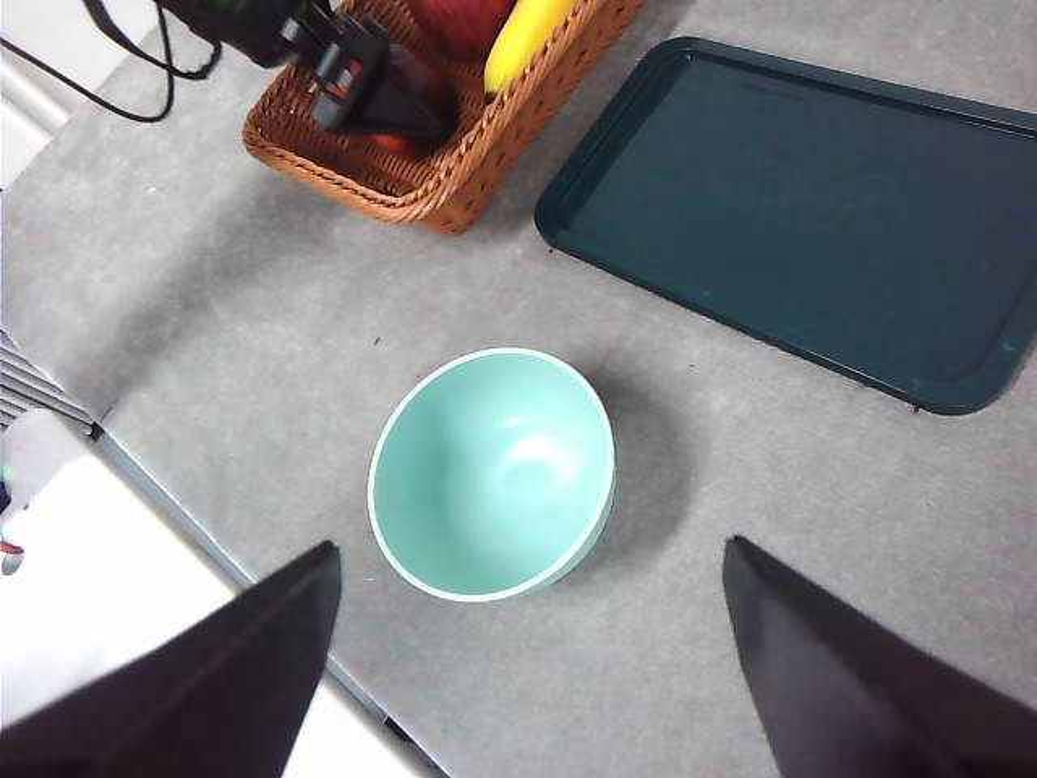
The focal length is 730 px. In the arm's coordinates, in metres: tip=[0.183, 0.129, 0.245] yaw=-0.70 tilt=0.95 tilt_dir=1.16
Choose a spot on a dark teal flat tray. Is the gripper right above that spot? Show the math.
Dark teal flat tray: at (810, 213)
Where the gripper would land: (731, 712)
Gap right in the image ≈ 0.074 m
Gap up in the image ≈ 0.237 m
Image right, in the arm's axes = (cos(yaw), sin(yaw)) = (cos(-0.70), sin(-0.70)) = (0.765, -0.644)
Image up, in the arm's axes = (-sin(yaw), cos(yaw)) = (0.644, 0.765)
Move = gap right · image right + gap up · image up = 0.074 · (0.765, -0.644) + 0.237 · (0.644, 0.765) = (0.209, 0.134) m
Goal = tip + move = (0.183, 0.129) + (0.209, 0.134) = (0.392, 0.263) m
Distance to move = √(0.209² + 0.134²) = 0.248 m
Lined up (within 0.02 m)? 0.248 ≥ 0.02, so no
